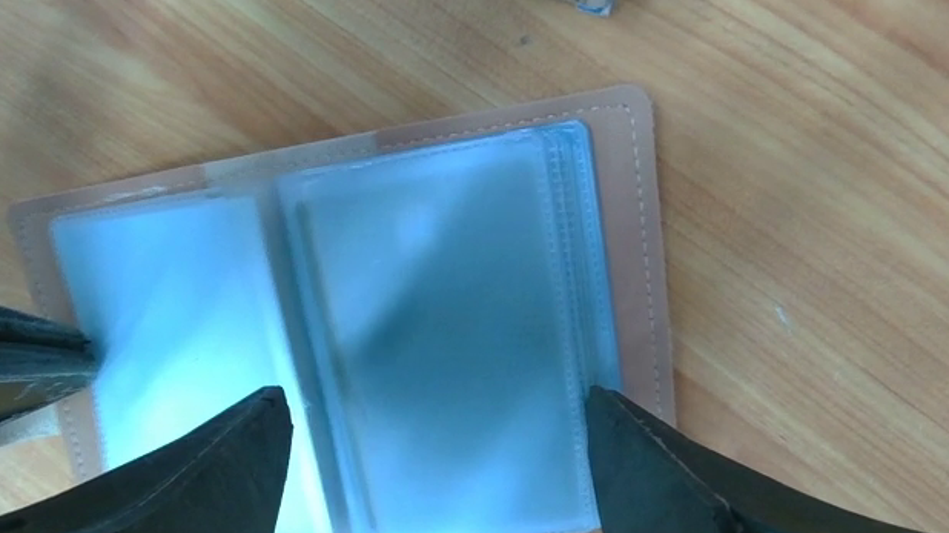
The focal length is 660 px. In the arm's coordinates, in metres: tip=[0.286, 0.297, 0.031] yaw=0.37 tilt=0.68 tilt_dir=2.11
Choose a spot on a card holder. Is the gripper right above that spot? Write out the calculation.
Card holder: pixel (403, 278)
Where the gripper would land: (416, 400)
Offset right in the image ≈ -0.002 m
Offset up in the image ≈ 0.029 m
Image right, in the arm's axes = (cos(yaw), sin(yaw)) = (cos(0.37), sin(0.37)) = (0.932, 0.362)
Image up, in the arm's axes = (-sin(yaw), cos(yaw)) = (-0.362, 0.932)
Move = offset right * image right + offset up * image up = -0.002 * (0.932, 0.362) + 0.029 * (-0.362, 0.932) = (-0.012, 0.026) m
Goal = tip + move = (0.286, 0.297) + (-0.012, 0.026) = (0.274, 0.323) m
Length of the move = sqrt((-0.012)^2 + 0.026^2) = 0.029 m
Lined up (within 0.02 m)? 0.029 >= 0.02, so no
